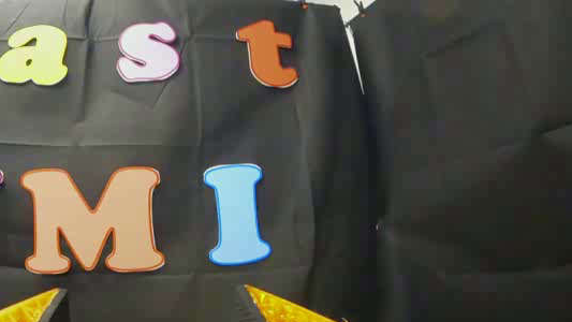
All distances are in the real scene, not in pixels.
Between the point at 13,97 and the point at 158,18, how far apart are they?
548 mm

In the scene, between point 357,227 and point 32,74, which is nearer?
point 32,74

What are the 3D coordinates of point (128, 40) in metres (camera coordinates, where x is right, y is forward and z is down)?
(-0.455, 0.951, -0.430)

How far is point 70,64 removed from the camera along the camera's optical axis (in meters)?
0.846

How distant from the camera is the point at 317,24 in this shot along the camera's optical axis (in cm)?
125.8

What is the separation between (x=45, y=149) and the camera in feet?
2.431

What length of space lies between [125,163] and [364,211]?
28.68 inches

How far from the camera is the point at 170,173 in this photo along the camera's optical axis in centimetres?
85.9

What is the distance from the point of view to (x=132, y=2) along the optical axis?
100.9 cm

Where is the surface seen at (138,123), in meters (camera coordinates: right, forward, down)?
(-0.380, 0.868, -0.114)

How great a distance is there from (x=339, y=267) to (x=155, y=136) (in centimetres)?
65.7

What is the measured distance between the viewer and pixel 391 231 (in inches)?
43.92

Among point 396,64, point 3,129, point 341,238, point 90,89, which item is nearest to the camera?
point 3,129

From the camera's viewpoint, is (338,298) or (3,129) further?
(338,298)

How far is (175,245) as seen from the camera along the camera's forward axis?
80.3 centimetres

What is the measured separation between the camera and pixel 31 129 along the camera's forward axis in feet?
2.426

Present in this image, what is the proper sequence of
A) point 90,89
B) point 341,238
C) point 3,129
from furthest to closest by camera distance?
point 341,238, point 90,89, point 3,129

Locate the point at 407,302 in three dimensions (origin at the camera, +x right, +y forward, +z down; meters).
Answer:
(0.419, 0.979, 0.468)

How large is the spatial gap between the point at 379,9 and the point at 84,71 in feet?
3.672

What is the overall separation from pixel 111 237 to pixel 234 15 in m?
0.911

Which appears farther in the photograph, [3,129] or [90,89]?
[90,89]

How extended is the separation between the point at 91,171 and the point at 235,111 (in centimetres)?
44.2

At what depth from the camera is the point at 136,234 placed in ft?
2.520
